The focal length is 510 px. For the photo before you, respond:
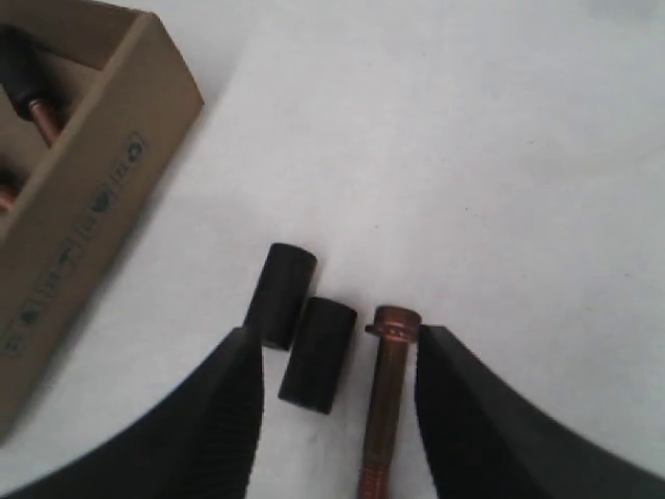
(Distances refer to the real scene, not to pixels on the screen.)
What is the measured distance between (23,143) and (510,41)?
0.710 feet

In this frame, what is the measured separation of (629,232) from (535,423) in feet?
0.462

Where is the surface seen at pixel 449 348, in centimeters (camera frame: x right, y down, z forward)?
(2.3, 2.4, 10.2)

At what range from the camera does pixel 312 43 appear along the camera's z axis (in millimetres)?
236

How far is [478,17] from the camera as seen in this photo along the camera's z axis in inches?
9.15

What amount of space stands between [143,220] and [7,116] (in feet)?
0.280

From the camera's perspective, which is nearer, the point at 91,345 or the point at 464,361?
the point at 464,361

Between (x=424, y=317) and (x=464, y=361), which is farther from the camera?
(x=424, y=317)

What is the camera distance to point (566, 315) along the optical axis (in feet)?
0.595

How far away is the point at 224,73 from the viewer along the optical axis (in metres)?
0.234

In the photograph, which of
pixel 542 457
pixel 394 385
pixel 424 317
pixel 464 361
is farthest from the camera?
pixel 424 317

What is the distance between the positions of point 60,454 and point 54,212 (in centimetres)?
8.4

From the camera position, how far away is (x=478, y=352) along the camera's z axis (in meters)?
0.180

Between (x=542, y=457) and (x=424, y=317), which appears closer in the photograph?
(x=542, y=457)

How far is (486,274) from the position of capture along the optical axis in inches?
7.46

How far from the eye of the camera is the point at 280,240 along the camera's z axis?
201mm

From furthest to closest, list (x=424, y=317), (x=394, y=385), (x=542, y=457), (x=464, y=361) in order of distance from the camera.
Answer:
(x=424, y=317) > (x=394, y=385) > (x=464, y=361) > (x=542, y=457)

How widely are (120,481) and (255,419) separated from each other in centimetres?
4.8

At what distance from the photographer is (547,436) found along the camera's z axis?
0.240 feet

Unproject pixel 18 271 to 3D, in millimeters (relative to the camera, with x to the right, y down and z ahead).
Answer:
(-97, 14, 159)

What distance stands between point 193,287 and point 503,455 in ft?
0.490

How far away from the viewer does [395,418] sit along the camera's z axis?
0.162m

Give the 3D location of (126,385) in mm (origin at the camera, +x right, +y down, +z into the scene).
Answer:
(-74, 56, 184)
